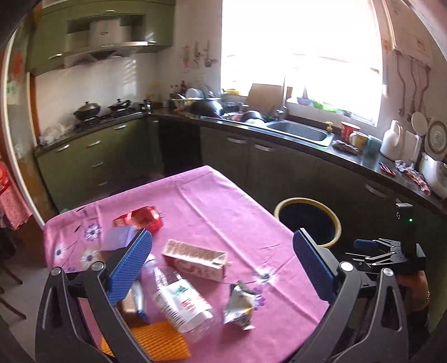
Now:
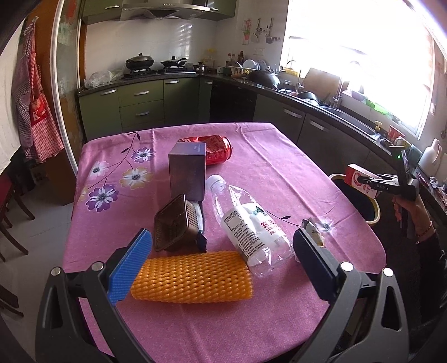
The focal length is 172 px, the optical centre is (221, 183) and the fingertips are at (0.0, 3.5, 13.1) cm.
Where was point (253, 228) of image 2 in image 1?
[175, 308]
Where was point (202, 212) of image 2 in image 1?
[142, 289]
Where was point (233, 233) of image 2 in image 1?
[162, 311]
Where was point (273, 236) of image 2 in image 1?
[193, 313]
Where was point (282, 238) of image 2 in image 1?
[201, 314]
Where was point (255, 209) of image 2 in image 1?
[178, 288]
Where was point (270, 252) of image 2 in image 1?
[193, 326]
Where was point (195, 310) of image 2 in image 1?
out of view
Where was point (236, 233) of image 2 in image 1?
[164, 312]
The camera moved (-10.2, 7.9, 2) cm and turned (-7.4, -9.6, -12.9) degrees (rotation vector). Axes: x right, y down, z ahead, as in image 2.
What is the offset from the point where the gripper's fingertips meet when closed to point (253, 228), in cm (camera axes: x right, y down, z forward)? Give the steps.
In image 1: (175, 308)
Lens distortion: too large to triangulate
Depth by eye: about 19.4 cm
Right of the camera: about 3.7 cm
Down from the camera: about 5.3 cm
Offset = (right, down, depth) - fingertips = (3.7, 5.3, 19.4) - (0.0, 3.5, 13.1) = (3.7, 1.8, 6.3) cm
Would the fingertips close on that exact spot? no
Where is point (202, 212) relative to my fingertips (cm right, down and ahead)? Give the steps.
In image 1: (142, 289)
Lens distortion: too large to triangulate
Depth by eye: about 26.0 cm
Right of the camera: about -3.0 cm
Down from the camera: about 4.5 cm
Offset = (right, down, depth) - fingertips = (-3.0, 4.5, 26.0) - (0.0, 3.5, 13.1) = (-3.0, 1.0, 12.9) cm
Would the fingertips close on that exact spot? no
